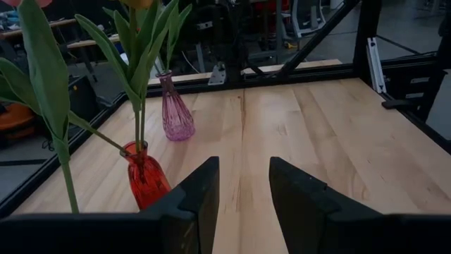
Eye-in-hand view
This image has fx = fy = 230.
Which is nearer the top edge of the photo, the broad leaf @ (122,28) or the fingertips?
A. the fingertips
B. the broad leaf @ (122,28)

B

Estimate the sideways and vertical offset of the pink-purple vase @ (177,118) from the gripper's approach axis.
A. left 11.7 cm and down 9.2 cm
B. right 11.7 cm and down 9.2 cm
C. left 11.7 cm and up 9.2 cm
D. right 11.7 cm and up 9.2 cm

A

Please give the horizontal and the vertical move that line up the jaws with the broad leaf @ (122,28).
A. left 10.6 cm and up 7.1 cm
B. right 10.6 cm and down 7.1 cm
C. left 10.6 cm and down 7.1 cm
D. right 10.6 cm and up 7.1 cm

A

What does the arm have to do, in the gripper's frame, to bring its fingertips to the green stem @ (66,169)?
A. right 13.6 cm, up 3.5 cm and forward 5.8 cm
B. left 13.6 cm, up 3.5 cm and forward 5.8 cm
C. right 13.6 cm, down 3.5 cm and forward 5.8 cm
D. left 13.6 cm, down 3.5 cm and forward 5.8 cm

D

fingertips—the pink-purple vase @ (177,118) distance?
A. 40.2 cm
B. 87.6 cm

A

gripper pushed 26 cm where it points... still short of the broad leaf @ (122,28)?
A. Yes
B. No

B

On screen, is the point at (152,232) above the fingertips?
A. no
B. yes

A

